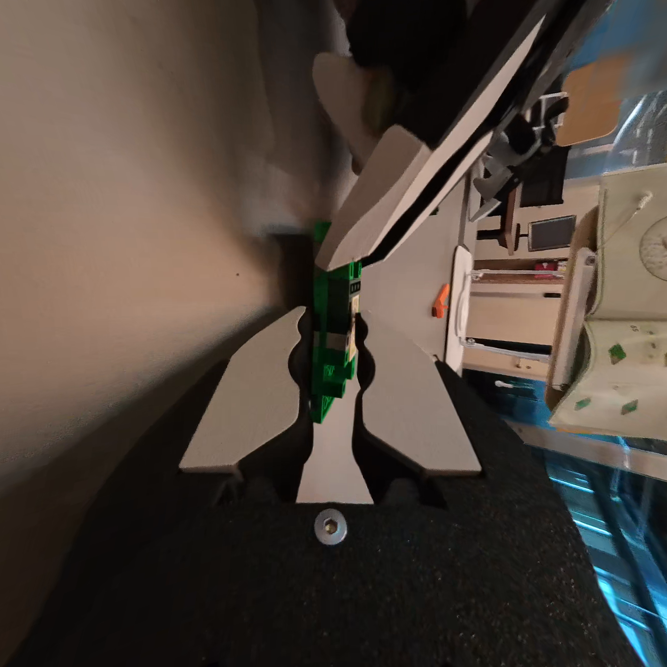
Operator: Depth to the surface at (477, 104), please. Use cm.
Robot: Roughly 8.2 cm.
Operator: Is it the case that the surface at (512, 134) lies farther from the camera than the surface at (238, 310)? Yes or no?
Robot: yes
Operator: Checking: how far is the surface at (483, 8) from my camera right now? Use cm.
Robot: About 6.8 cm.
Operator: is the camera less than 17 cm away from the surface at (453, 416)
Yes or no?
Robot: yes
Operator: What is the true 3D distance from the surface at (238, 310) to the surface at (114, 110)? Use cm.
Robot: About 6.7 cm, straight-line.
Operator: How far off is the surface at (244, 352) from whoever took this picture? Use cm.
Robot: About 9.7 cm.
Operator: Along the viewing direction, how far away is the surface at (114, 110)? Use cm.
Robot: The camera is 7.4 cm from the surface at (114, 110).
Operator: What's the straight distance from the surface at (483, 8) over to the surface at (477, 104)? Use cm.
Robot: Somewhere around 1.9 cm.
